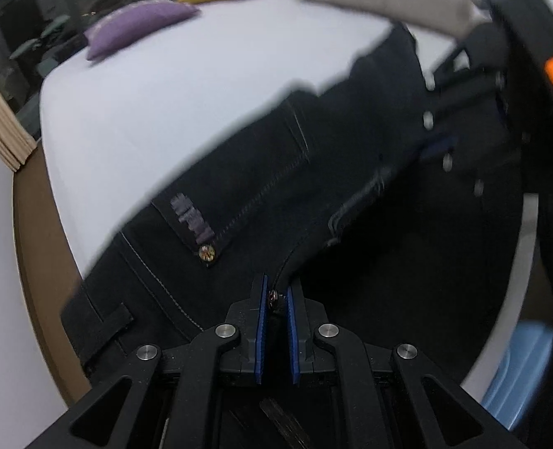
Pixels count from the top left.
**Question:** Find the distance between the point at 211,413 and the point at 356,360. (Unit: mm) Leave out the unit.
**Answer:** 41

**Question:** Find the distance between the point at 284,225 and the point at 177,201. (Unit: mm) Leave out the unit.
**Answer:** 64

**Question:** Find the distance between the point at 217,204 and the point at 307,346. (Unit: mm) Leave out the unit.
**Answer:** 97

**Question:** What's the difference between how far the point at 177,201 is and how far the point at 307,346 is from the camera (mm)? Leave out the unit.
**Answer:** 71

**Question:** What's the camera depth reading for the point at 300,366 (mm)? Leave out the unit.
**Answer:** 65

